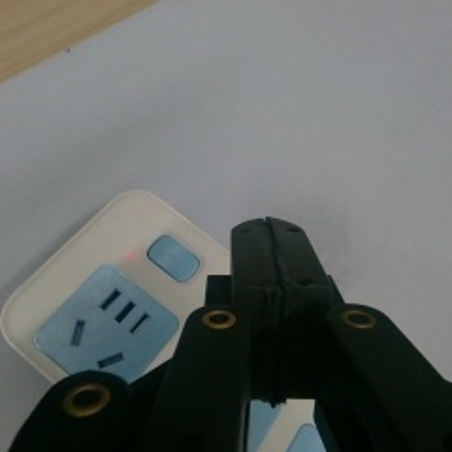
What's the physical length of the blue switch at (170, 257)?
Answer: 1.8 cm
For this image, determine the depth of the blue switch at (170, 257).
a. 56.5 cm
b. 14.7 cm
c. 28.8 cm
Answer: b. 14.7 cm
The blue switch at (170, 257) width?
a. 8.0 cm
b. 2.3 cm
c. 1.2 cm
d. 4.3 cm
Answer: c. 1.2 cm
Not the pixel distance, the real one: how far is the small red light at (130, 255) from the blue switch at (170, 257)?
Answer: 1.4 cm
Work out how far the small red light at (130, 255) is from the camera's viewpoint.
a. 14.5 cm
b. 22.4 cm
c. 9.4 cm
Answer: a. 14.5 cm
